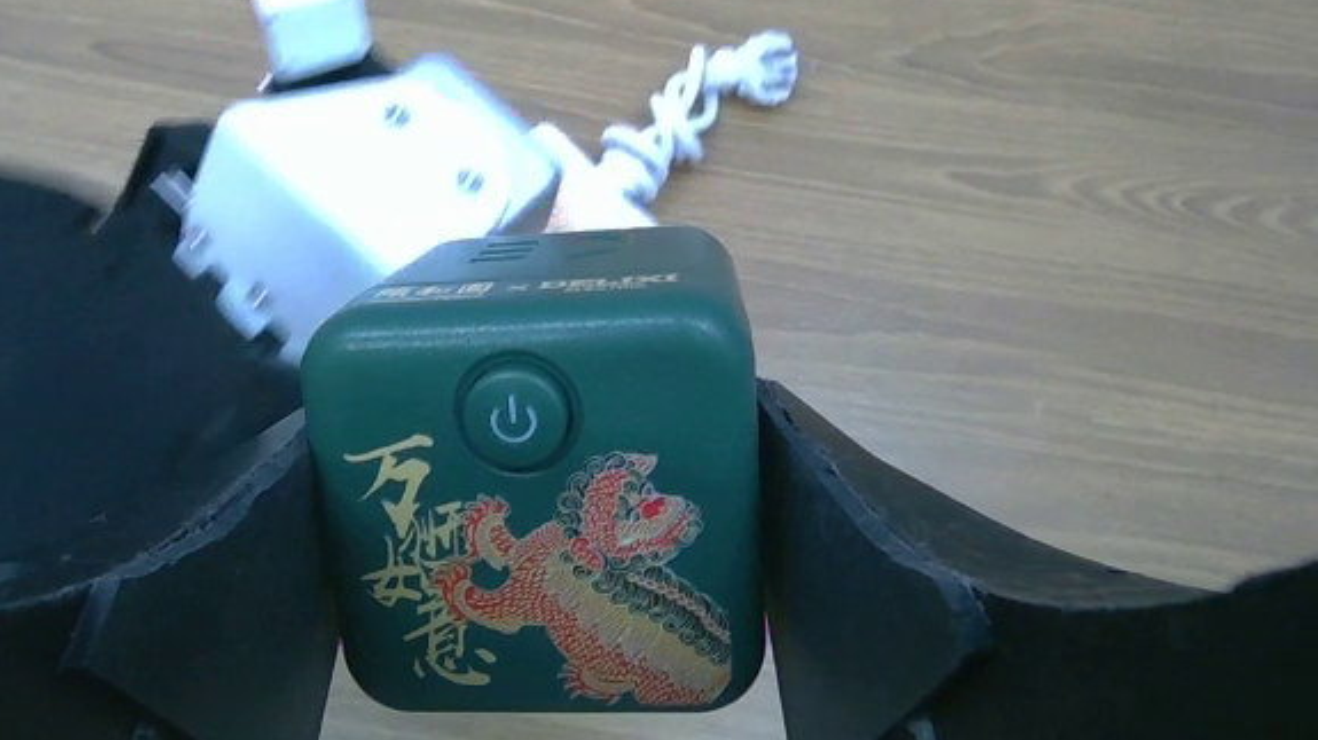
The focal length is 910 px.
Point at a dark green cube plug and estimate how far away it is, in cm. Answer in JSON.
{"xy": [530, 406], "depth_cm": 10.7}
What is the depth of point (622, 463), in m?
0.108
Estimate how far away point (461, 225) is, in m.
0.172
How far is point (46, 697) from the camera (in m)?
0.062
